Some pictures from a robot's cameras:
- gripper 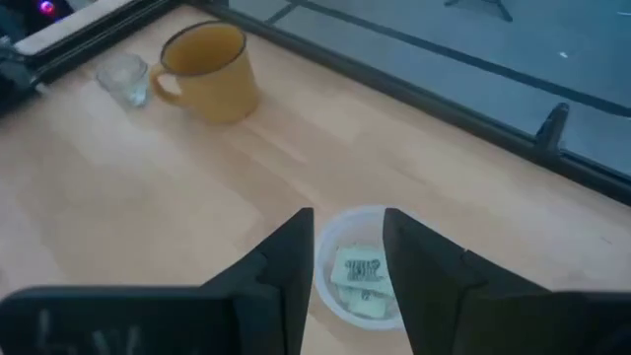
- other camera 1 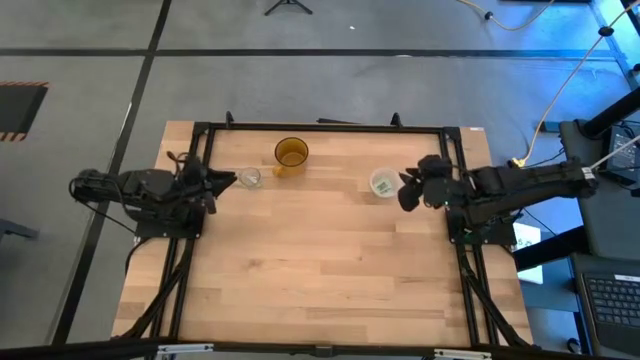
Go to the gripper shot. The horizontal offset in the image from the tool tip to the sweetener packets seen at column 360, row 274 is 32 millimetres right.
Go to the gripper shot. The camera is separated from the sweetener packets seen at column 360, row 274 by 306 millimetres.
